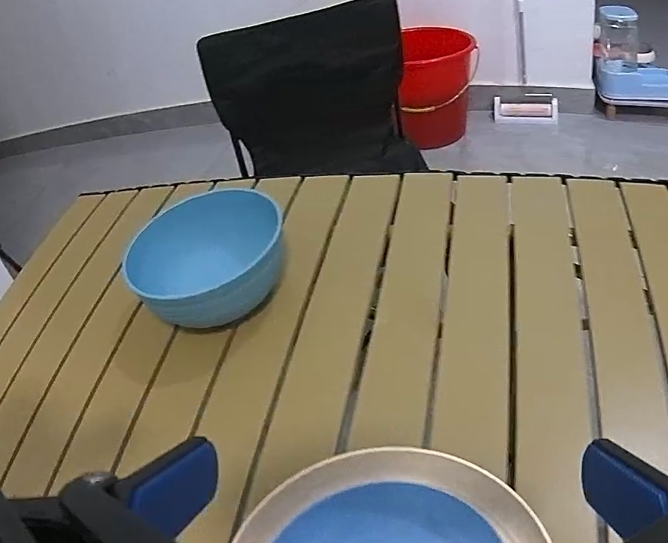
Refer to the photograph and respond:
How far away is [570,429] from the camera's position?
13.34 inches

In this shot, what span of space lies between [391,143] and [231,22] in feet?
3.312

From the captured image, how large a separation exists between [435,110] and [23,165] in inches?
74.19

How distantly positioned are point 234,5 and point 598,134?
1.227 metres

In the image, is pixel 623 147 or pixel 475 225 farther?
pixel 623 147

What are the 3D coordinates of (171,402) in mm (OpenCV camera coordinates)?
(-133, 103, 429)

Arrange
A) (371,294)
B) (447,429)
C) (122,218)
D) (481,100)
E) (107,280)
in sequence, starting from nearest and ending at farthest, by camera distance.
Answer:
(447,429), (371,294), (107,280), (122,218), (481,100)

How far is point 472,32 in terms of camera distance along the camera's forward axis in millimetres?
1542

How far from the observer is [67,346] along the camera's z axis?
0.508 m

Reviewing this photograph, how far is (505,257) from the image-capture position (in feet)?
1.559

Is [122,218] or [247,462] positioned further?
[122,218]

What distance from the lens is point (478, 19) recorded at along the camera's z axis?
150.4 centimetres

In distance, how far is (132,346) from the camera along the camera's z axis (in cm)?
48.6

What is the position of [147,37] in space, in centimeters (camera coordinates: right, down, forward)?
(-70.1, -85.4, 184.1)

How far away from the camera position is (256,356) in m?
0.448

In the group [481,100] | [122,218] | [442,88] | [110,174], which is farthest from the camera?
[110,174]

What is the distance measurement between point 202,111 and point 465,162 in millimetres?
1039

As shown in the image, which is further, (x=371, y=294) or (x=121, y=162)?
(x=121, y=162)

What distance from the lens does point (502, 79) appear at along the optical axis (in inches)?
63.44

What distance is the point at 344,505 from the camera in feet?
0.994

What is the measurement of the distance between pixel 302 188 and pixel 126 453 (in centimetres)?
34.8

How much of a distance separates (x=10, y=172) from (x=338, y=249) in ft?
7.644

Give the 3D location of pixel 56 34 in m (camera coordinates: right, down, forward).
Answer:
(-1.138, -0.954, 1.903)
